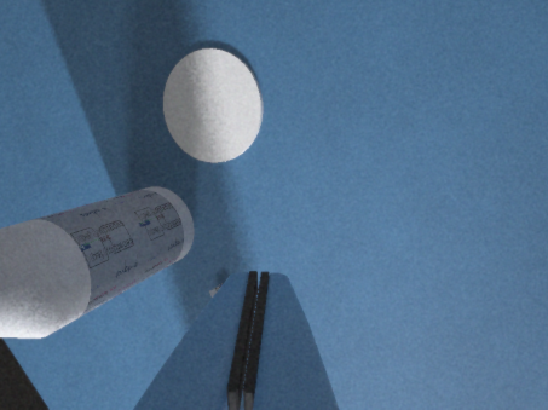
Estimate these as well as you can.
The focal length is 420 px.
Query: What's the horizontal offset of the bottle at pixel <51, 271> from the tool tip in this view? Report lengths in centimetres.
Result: Roughly 12.7 cm left.
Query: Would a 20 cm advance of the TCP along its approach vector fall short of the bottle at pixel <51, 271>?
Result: Nope.
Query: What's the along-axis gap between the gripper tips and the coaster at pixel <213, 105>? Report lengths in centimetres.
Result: Approximately 22.9 cm.
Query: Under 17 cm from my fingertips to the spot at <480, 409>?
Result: Nope.
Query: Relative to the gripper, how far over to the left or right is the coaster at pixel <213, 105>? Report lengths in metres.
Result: 0.057 m left or so.
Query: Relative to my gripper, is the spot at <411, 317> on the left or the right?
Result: I'd say right.
